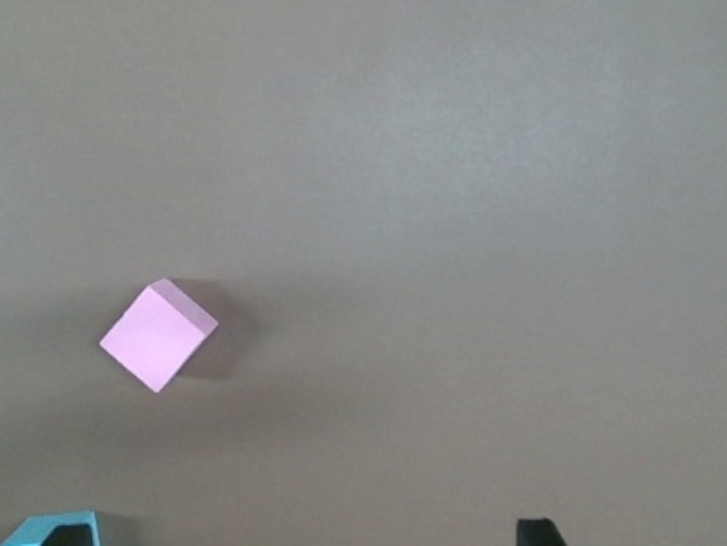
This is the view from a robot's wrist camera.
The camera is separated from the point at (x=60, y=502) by 62 cm.
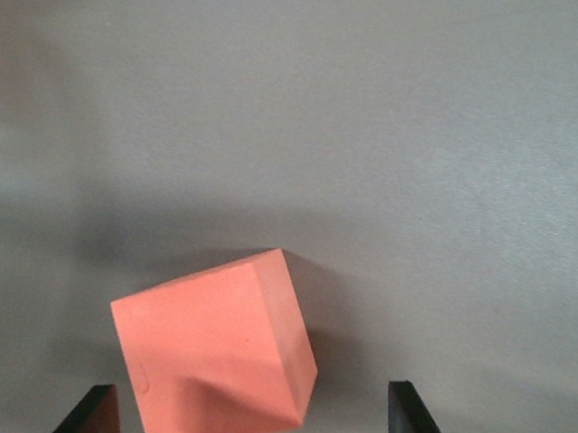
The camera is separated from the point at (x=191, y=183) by 23 cm.
